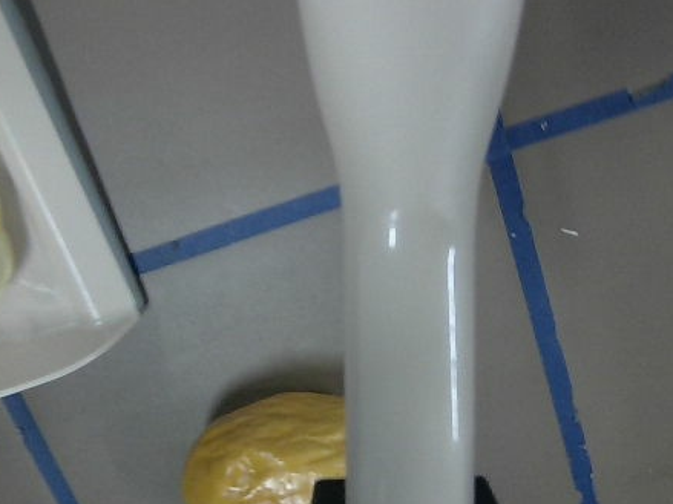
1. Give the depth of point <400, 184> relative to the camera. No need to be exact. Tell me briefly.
13 centimeters.
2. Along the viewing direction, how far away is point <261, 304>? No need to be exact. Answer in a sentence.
I'd estimate 31 centimeters.
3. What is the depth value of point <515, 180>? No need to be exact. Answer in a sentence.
It's about 29 centimeters away.
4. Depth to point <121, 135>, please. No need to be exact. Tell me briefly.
29 centimeters or so.
